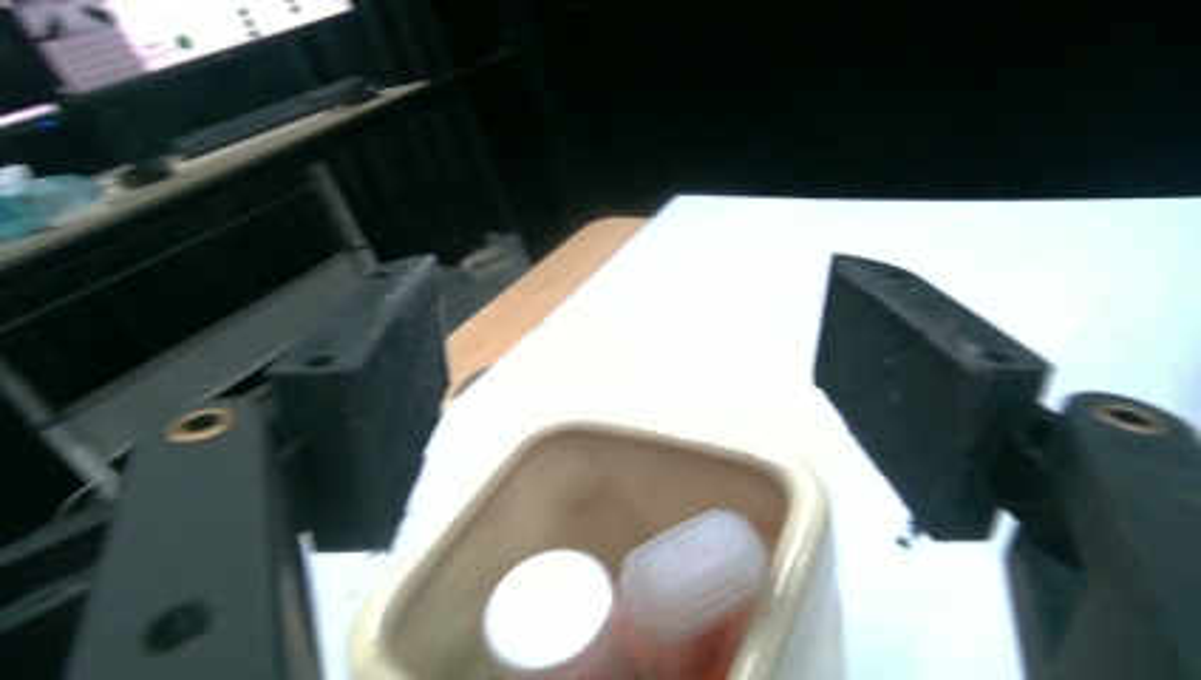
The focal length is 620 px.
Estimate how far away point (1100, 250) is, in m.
0.339
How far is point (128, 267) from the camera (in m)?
1.287
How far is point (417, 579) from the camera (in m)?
0.133
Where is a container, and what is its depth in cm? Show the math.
Location: (695, 573)
Edges: (621, 595), (757, 595)
Size in the image = 757 - 621 = 136 px
True size ≈ 2.3 cm
Distance from the camera = focal length · true size / size in the image = 620 · 2.3 / 136 = 10.5 cm
